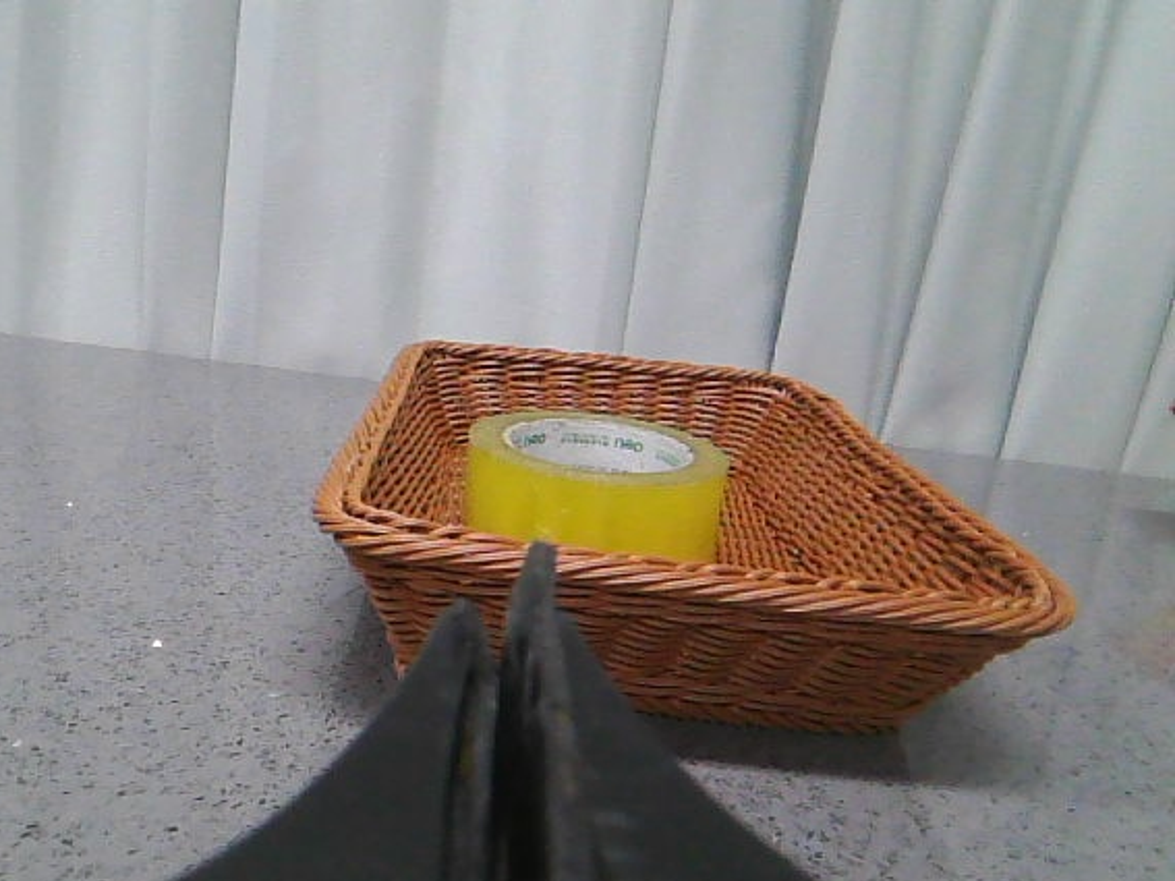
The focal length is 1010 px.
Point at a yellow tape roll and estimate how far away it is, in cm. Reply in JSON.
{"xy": [602, 481], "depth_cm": 38.5}
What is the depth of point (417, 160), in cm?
75.2
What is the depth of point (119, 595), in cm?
38.7
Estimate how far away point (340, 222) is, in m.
0.77
